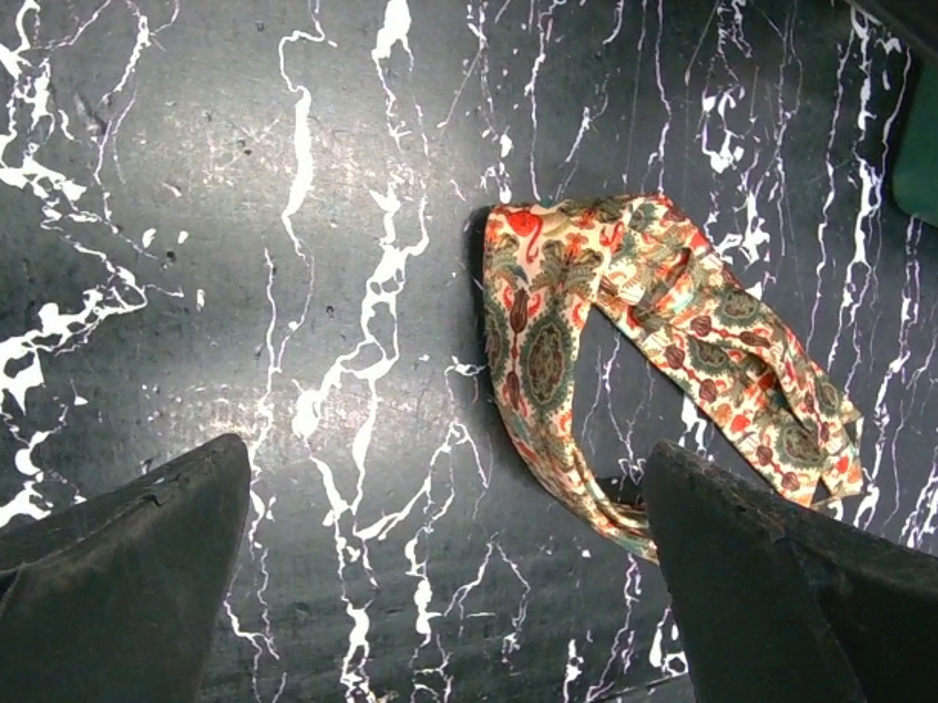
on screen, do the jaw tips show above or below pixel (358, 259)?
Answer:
Below.
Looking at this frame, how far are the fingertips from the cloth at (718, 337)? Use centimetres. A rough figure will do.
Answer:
Approximately 26 cm.
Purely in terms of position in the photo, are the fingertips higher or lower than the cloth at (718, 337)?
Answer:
Lower.
